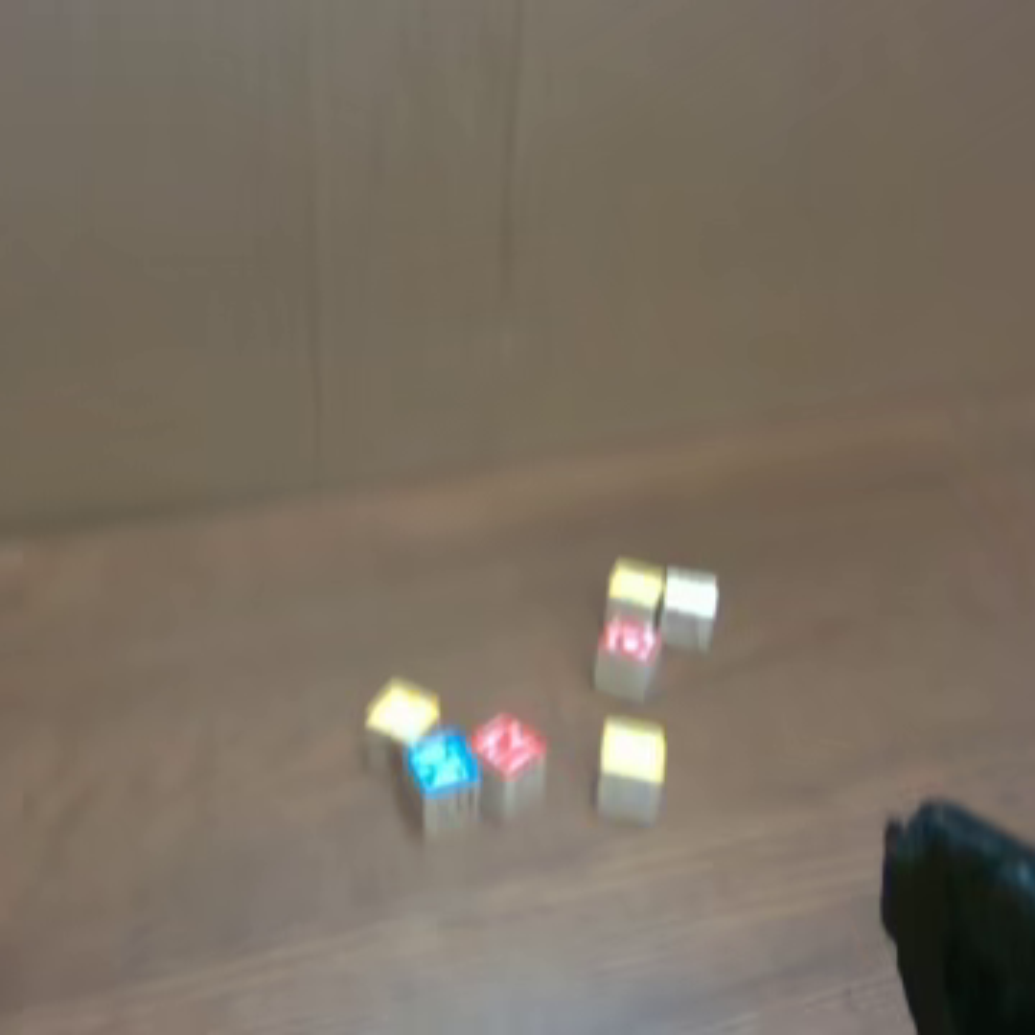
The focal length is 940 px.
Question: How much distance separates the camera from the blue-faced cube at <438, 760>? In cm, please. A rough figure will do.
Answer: approximately 46 centimeters

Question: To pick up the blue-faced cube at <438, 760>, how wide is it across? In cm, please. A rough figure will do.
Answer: approximately 3 centimeters

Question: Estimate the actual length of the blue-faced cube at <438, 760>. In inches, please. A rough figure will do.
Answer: approximately 2 inches

